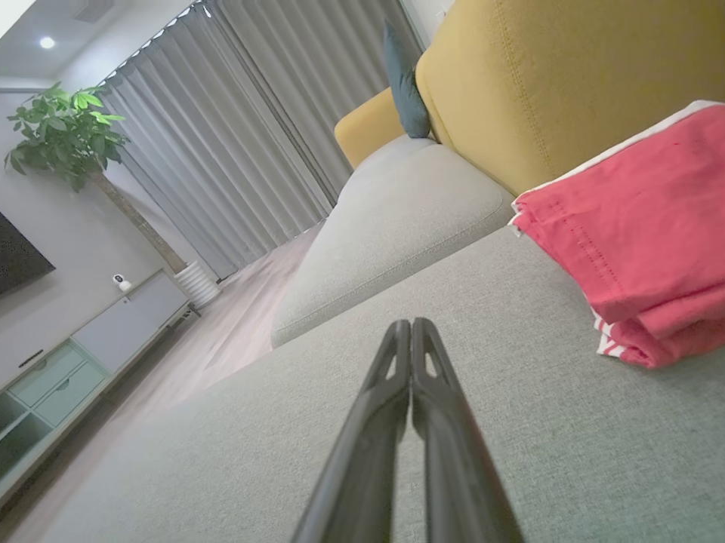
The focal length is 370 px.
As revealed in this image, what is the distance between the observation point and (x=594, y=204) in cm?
20.6

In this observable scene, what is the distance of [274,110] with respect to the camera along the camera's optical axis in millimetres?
3683

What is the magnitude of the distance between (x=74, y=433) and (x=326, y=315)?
2.522 metres

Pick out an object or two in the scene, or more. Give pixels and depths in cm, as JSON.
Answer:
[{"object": "low cabinet", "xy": [52, 363], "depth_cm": 211.6}, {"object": "plant", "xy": [66, 128], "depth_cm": 299.8}]

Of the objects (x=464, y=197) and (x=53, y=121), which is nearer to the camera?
(x=464, y=197)

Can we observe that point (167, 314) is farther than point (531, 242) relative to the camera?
Yes

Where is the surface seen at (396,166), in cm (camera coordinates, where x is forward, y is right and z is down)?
(149.8, 13.9, -41.4)

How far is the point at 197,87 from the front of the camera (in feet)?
12.036

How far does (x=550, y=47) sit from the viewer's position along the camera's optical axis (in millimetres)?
463

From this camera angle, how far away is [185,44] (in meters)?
3.553

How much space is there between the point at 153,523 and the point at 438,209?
0.614m

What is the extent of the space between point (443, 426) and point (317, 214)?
4.008m

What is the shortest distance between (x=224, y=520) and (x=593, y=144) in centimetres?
60.5

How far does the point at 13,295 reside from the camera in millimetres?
2415

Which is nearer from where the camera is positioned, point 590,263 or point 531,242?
point 590,263

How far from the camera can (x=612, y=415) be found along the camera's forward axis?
0.168 meters

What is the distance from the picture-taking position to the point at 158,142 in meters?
3.882

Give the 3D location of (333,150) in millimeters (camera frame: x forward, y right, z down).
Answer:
(3765, -269, -1167)
